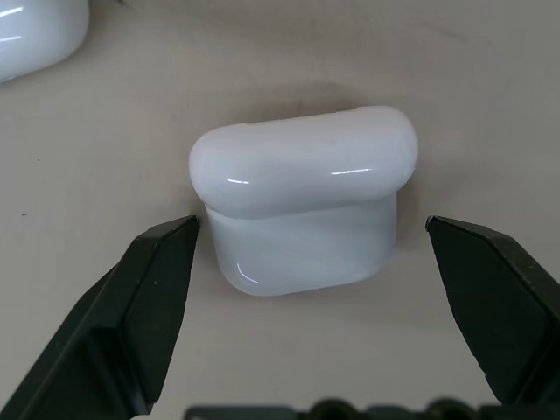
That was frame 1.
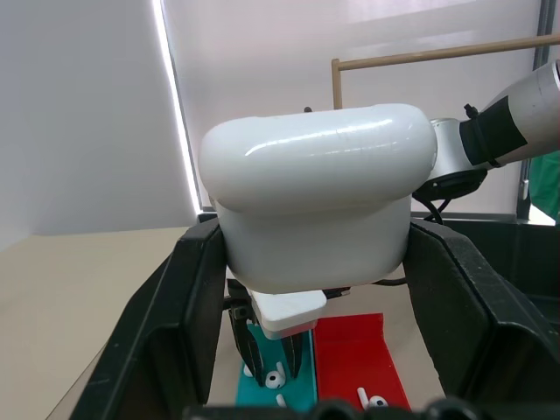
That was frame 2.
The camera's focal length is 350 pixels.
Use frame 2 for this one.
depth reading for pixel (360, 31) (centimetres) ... 89.5
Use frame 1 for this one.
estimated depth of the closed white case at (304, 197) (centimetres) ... 8.0
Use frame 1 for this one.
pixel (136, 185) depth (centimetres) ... 10.2
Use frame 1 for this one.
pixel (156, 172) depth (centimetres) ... 10.0
